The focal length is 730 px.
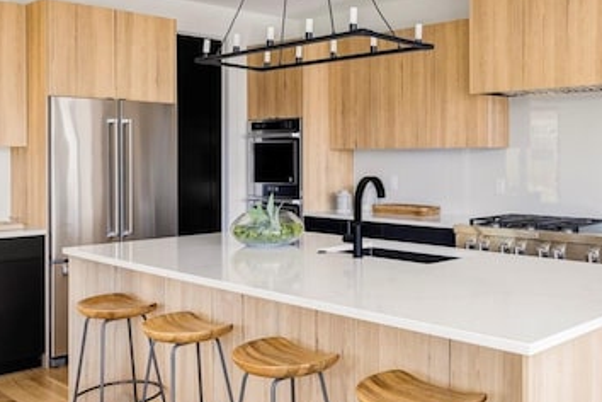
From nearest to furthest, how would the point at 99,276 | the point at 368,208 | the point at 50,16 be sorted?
1. the point at 99,276
2. the point at 50,16
3. the point at 368,208

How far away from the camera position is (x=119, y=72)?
5.29 metres

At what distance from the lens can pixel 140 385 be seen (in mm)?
4075

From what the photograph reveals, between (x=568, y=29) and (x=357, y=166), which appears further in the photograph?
(x=357, y=166)

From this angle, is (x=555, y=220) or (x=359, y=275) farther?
(x=555, y=220)

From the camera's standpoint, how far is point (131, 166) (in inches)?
211

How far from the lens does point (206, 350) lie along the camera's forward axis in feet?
11.8

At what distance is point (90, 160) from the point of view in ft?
17.0

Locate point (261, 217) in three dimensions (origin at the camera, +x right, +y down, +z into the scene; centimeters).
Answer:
(-18, 7, 353)

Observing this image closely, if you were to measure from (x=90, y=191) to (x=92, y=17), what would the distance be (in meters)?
1.18

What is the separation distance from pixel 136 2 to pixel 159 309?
304cm

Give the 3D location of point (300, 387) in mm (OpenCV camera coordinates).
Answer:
(3, 767, 3074)

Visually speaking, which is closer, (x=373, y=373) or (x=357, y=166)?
(x=373, y=373)

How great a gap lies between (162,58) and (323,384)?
343cm

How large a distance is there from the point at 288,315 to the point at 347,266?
324mm

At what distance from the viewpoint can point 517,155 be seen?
5142mm

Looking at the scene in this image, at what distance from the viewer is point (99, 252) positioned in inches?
143

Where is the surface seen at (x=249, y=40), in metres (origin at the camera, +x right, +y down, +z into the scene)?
(-0.46, -1.45, 6.62)

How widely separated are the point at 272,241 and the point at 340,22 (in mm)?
3463

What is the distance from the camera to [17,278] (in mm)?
4916

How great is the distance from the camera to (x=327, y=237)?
4.03 meters

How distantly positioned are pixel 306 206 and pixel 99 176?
5.67 feet

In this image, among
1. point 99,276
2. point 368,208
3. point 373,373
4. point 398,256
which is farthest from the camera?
point 368,208
